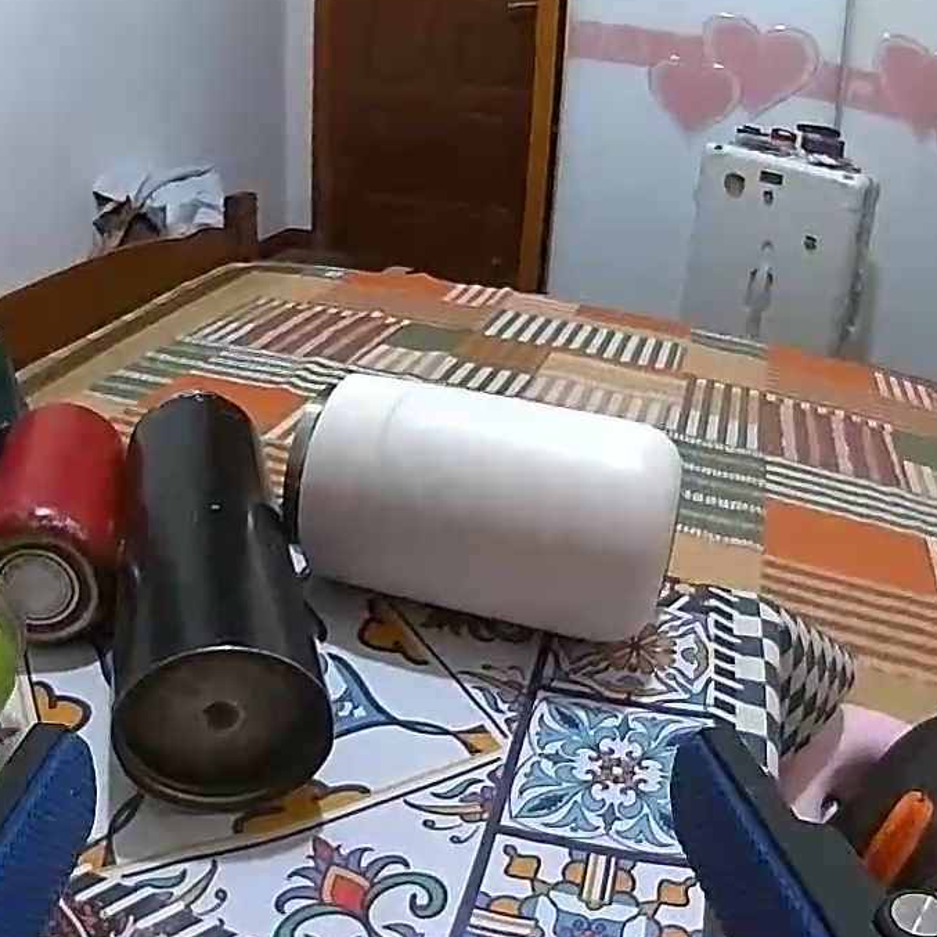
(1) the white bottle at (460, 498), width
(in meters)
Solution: Roughly 0.077 m.
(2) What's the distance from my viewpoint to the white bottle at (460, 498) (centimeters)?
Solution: Roughly 29.0 cm.
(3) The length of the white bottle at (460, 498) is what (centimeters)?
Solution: Roughly 13.9 cm.
